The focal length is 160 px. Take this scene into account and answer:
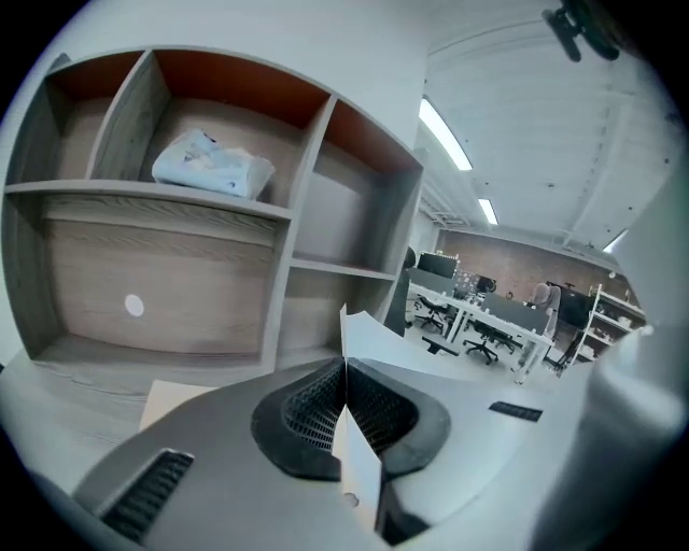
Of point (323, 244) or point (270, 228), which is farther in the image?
point (323, 244)

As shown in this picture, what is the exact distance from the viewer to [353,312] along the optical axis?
0.483m

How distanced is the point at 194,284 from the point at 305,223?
0.890 ft

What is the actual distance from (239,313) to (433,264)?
2626mm

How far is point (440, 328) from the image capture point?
113.69 inches

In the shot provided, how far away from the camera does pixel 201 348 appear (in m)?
0.296

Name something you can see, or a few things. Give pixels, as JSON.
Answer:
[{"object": "sheet", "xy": [362, 456]}]

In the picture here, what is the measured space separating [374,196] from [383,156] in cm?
11.5

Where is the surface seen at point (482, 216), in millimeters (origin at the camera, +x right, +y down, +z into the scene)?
(3595, -1618, 3260)

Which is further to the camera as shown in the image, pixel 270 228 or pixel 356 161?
pixel 356 161

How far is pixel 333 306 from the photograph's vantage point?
468mm

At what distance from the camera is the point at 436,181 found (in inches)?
107.23

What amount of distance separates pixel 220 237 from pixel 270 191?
0.134 m

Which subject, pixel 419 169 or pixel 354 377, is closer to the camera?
pixel 354 377

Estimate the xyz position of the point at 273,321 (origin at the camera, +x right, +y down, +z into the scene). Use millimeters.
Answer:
(-112, 68, 247)

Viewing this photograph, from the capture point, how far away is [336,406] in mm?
91

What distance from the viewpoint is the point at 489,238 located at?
346.1 cm

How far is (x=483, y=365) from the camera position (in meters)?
1.772
